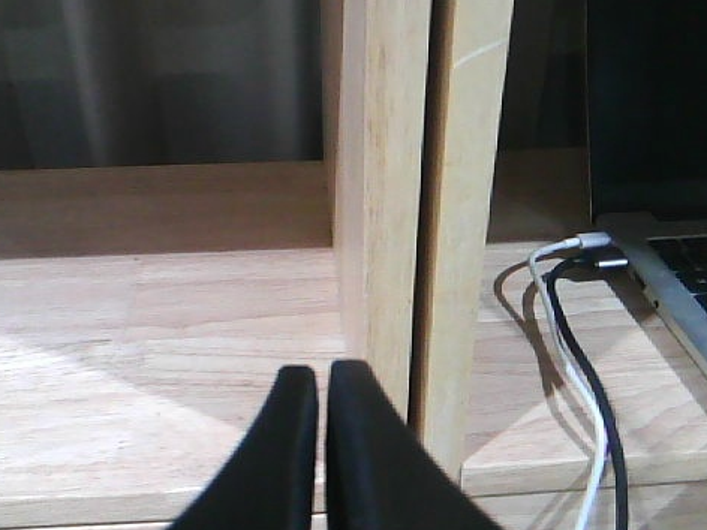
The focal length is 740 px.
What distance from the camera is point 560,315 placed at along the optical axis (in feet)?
1.21

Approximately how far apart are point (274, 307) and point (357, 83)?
0.581 feet

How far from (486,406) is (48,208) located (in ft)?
1.03

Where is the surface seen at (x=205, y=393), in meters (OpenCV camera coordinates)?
(-0.067, 0.058, 0.335)

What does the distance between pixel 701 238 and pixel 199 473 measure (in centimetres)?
30.8

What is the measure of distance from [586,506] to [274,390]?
0.798ft

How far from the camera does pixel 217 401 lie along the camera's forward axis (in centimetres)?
33.0

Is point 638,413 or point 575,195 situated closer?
point 638,413

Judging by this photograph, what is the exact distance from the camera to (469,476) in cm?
30.8

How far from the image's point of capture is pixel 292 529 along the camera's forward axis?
74 millimetres

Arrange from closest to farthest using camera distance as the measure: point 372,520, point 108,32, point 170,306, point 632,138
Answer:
point 372,520 → point 170,306 → point 632,138 → point 108,32

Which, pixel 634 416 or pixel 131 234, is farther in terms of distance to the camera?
pixel 131 234

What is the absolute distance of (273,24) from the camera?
581 mm

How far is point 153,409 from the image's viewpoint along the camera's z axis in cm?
32.6

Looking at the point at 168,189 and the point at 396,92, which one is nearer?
the point at 396,92

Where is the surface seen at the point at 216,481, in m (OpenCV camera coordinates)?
(-0.015, 0.024, 0.084)

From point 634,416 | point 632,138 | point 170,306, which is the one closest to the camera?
point 634,416

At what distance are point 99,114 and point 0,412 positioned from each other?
34.9cm

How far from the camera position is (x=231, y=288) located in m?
0.40

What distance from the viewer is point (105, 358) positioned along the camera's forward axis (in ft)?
1.16

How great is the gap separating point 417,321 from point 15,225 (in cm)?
30.4

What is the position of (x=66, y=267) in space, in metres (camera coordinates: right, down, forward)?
(-0.165, 0.001, 0.420)

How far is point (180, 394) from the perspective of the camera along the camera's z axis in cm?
33.4
